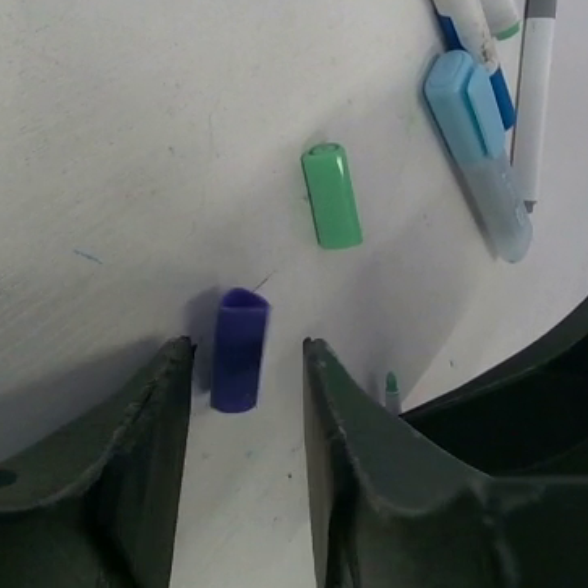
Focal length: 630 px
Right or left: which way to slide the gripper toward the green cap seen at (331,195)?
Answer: right
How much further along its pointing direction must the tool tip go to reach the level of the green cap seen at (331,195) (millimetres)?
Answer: 52 mm
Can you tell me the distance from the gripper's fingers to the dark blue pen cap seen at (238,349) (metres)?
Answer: 0.008 m
